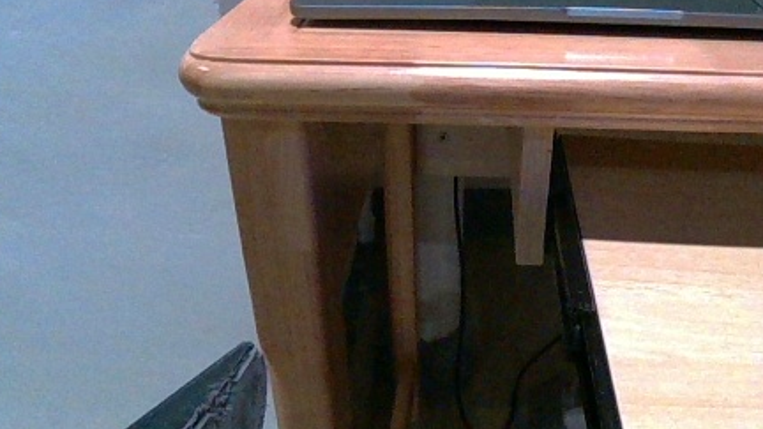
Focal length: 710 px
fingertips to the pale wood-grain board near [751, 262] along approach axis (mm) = 189
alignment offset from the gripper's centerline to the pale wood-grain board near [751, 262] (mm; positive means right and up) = (113, -103)
